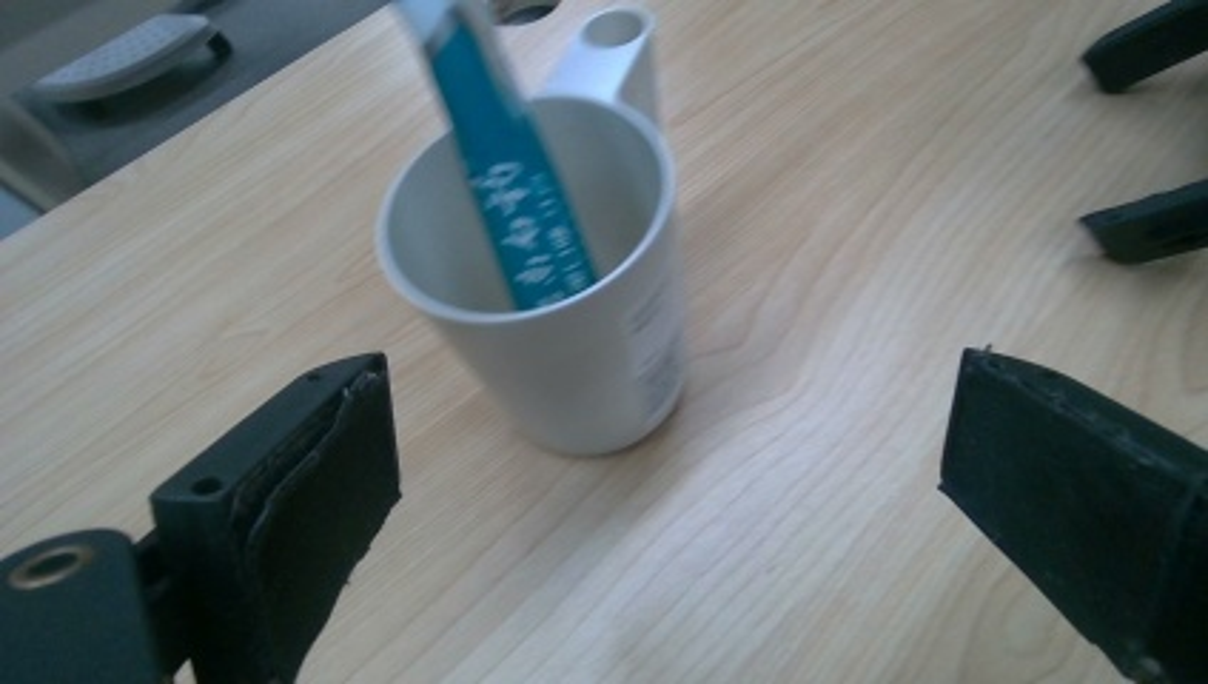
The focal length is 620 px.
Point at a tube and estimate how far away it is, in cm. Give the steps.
Location: (500, 158)
Endpoints: (459, 158), (533, 129)
Span in pixels = sqrt((533 - 459)**2 + (158 - 129)**2) = 79 px
Real span ~ 1.9 cm
Distance = focal length * real span / span in pixels = 620 * 1.9 / 79 = 14.9 cm
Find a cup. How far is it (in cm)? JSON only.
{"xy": [596, 369], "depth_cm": 16.3}
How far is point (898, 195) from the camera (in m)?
0.257
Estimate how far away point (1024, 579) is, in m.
0.179
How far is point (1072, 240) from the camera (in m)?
0.233
